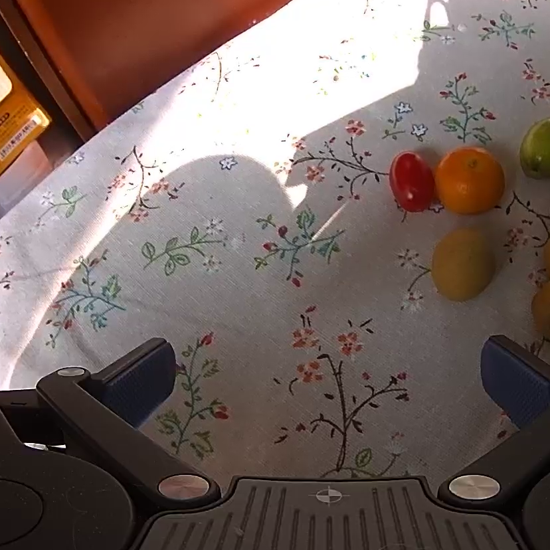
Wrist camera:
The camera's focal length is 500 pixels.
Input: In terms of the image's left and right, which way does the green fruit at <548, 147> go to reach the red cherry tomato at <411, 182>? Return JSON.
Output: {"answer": "left"}
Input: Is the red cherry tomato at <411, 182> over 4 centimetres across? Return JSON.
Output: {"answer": false}
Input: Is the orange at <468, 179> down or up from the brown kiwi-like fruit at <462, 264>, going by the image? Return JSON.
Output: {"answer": "up"}
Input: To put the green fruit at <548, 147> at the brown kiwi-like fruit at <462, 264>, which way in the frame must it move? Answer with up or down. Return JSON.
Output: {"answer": "down"}
